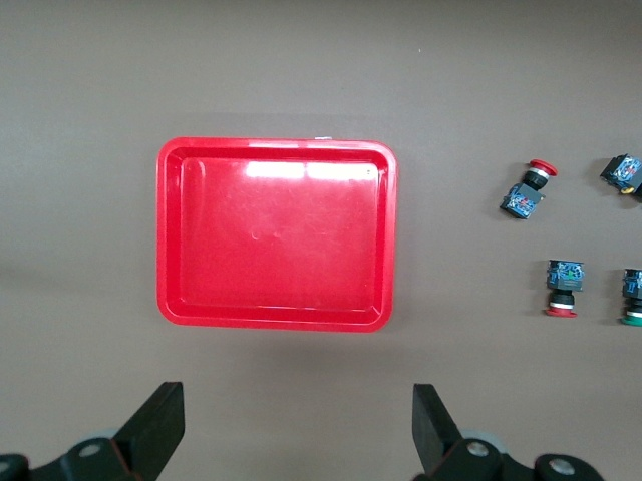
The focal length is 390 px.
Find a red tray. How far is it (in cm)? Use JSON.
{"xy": [275, 146], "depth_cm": 52.7}
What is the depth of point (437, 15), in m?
0.534
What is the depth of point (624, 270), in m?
0.552
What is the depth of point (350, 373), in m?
0.574
